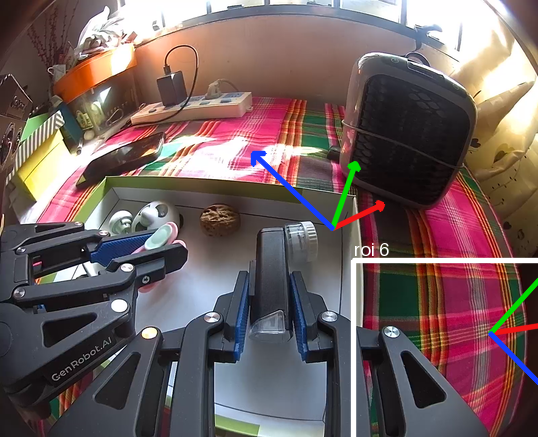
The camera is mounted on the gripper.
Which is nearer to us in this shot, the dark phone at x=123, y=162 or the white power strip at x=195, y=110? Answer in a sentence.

Of the dark phone at x=123, y=162 and the white power strip at x=195, y=110, the lower depth value goes to the dark phone.

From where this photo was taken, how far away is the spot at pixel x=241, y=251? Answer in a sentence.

In this image, the depth of the spot at pixel x=241, y=251 is roughly 14.9 cm.

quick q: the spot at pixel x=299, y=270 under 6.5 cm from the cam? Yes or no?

no

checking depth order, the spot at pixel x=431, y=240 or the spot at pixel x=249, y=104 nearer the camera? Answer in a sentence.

Comparing the spot at pixel x=431, y=240 with the spot at pixel x=249, y=104, the nearer to the camera is the spot at pixel x=431, y=240.

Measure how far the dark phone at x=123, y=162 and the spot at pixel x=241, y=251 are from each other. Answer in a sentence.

The estimated distance from the spot at pixel x=241, y=251 to the dark phone at x=123, y=162 is 22.5 cm.

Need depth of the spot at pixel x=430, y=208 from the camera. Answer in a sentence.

From where the picture was taken, the spot at pixel x=430, y=208 is about 15.2 cm away.

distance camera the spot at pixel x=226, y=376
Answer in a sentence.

From the lens, the spot at pixel x=226, y=376 is about 9.7 cm away.

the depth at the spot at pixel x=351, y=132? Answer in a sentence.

From the lens, the spot at pixel x=351, y=132 is about 15.0 cm away.

